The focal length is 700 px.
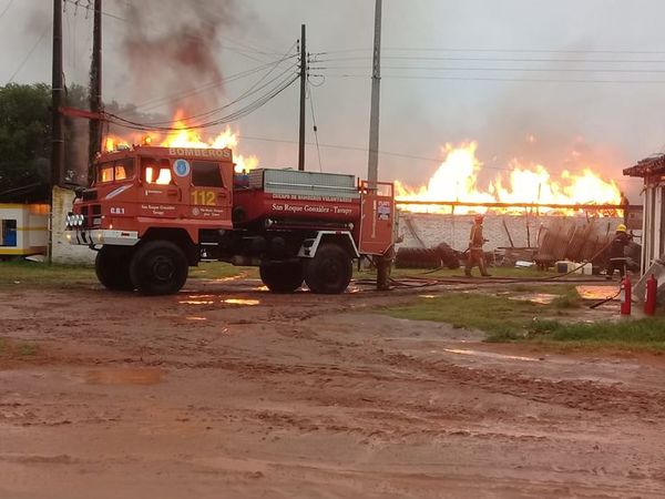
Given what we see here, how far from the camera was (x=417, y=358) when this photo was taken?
8086 mm

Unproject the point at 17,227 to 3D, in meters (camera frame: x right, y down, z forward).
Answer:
(-11.00, -0.75, 24.34)

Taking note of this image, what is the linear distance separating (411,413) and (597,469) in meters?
1.65

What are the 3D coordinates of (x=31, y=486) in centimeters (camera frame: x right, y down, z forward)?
(-175, 137, 405)

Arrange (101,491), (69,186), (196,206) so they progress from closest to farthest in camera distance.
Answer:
(101,491), (196,206), (69,186)

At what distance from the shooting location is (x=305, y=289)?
1783 centimetres

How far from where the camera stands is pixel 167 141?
17.8 meters

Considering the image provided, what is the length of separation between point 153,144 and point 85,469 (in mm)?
11323

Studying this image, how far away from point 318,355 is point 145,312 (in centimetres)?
474

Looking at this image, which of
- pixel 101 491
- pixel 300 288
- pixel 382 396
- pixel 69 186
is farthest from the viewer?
pixel 69 186

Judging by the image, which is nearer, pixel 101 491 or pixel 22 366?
pixel 101 491

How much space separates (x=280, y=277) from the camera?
17.2 metres

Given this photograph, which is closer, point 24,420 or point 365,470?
point 365,470

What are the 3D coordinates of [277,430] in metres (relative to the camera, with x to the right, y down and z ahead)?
(-0.41, 1.34, 5.16)

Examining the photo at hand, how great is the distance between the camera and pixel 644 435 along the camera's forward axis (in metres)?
5.21

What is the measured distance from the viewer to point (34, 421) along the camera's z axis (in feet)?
17.3

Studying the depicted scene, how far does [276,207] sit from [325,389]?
31.1ft

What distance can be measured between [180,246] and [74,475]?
1125 cm

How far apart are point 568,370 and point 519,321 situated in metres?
3.77

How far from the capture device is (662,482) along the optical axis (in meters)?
4.28

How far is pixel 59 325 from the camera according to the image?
10164mm

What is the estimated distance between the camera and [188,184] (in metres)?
14.9

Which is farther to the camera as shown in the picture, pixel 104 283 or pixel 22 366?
pixel 104 283
